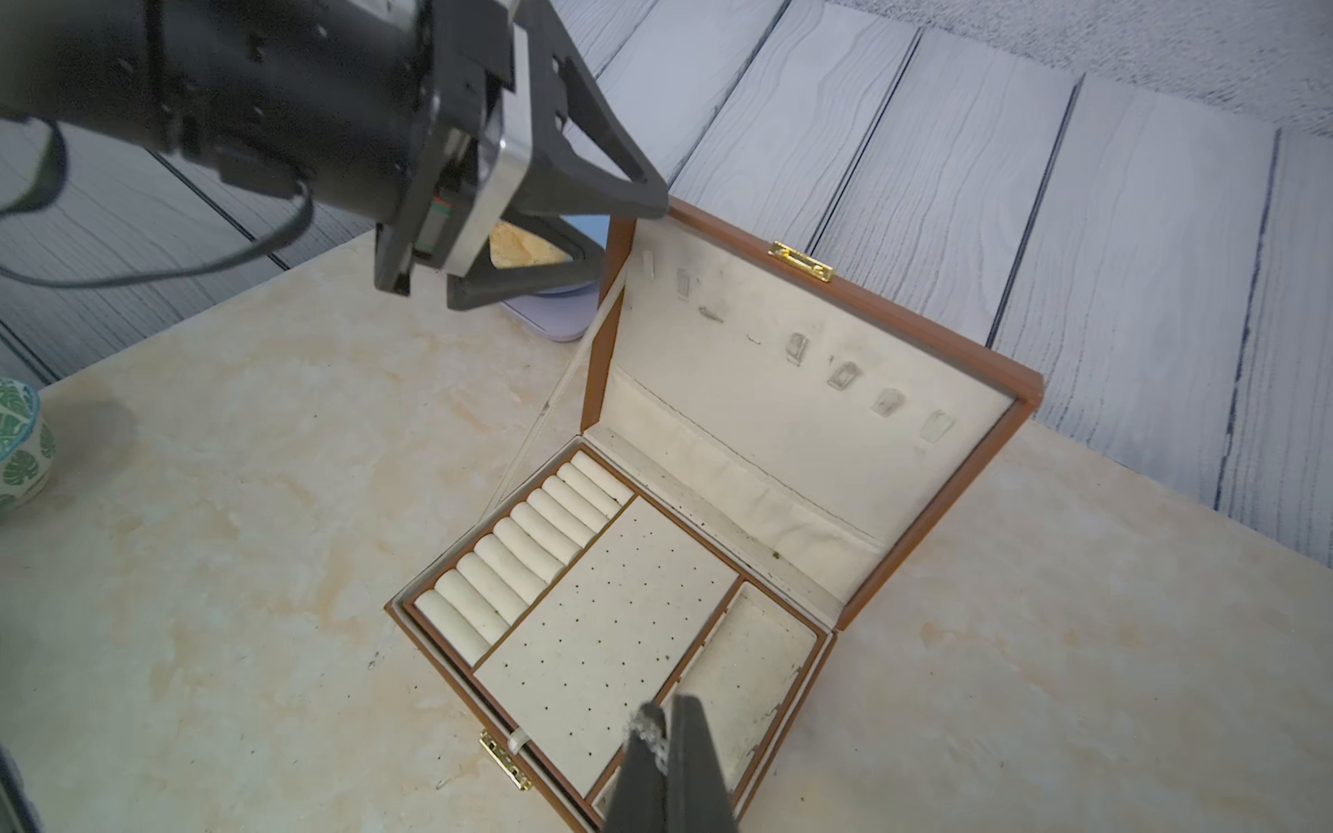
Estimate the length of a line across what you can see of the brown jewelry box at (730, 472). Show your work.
Actual span ≈ 27.4 cm
Opposite edges: (542, 793), (844, 280)
Span in the image = sqrt((844 - 542)^2 + (793 - 280)^2) = 595 px
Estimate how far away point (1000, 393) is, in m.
0.20
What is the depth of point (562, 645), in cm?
26.7
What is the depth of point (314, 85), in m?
0.13
